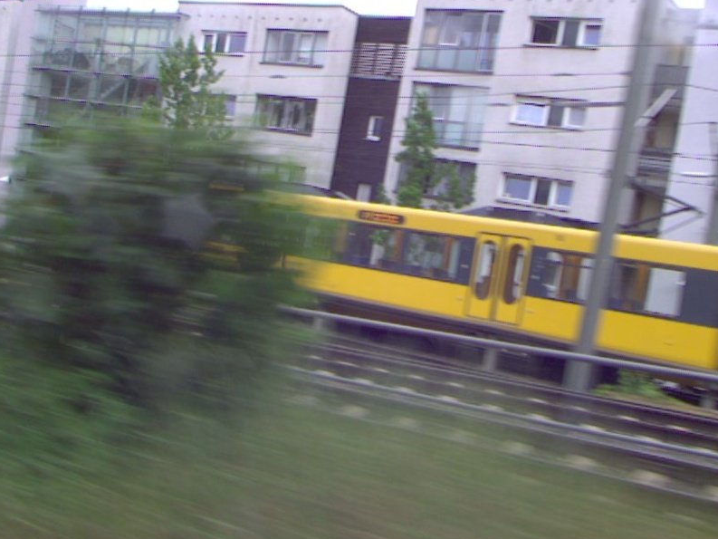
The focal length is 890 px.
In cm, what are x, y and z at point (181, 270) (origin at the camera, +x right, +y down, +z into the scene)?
(-80, 1, 405)

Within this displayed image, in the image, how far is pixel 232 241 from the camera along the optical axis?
439 cm

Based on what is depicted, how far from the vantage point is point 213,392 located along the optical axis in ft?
14.4

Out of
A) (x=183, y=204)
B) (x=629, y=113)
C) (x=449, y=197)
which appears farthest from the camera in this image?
(x=449, y=197)

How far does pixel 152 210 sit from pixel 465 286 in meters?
18.5

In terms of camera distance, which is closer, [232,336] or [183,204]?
[183,204]

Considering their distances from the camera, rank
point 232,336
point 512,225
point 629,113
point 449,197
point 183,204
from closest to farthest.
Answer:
point 183,204
point 232,336
point 629,113
point 512,225
point 449,197

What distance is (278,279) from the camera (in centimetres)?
430

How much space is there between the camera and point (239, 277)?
429 cm

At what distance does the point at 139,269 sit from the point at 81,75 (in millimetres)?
43864

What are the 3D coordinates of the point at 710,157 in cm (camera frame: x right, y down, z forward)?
(1091, -335, 2763)

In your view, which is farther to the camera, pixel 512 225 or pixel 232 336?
pixel 512 225

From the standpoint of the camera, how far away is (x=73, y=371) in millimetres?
4377

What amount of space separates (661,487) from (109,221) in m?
5.80

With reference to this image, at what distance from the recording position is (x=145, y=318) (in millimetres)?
4055

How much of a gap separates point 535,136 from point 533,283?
1145cm

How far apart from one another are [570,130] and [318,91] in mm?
10999

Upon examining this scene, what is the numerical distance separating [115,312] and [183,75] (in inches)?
1521

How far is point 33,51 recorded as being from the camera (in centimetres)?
4582

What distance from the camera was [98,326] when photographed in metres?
4.36

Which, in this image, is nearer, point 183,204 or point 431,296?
point 183,204

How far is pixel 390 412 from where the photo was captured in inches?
158

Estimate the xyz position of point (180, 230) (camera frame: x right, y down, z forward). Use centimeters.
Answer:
(-85, -18, 427)
